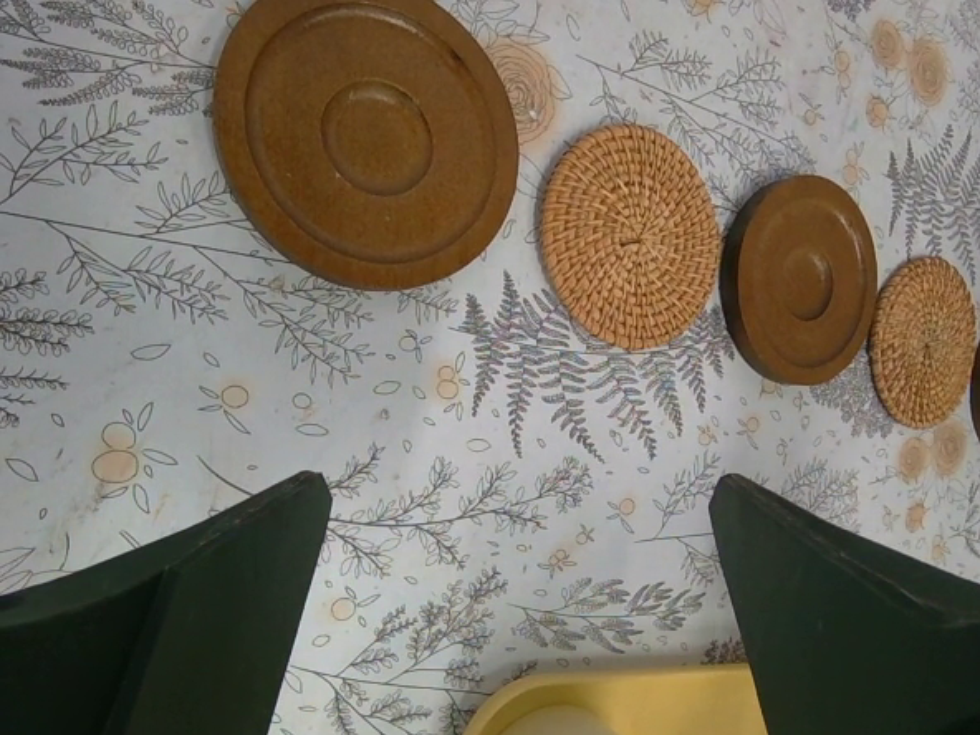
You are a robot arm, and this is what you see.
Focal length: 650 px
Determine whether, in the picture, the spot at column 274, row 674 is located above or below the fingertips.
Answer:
In the picture, the spot at column 274, row 674 is below the fingertips.
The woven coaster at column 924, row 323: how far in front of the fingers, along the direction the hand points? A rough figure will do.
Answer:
It's 21 cm.
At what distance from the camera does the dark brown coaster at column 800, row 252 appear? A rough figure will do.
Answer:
Around 34 cm.
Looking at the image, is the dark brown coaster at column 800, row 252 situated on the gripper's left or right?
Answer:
Right, as far as I can tell.
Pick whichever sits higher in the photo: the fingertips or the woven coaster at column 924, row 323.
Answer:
In the photo, the woven coaster at column 924, row 323 appears higher than the fingertips.
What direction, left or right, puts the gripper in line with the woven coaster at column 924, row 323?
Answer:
Right, that's it.
